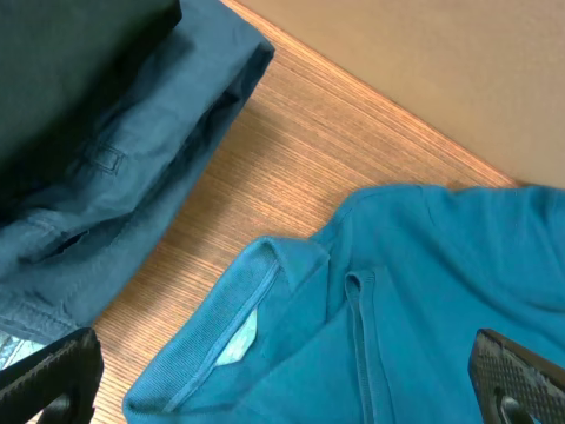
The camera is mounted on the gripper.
How far does the hand have to reach forward to get level with the blue fabric seen at (x=33, y=280)? around 4 inches
Relative to where the hand is now, is the blue fabric seen at (x=33, y=280) left or right? left
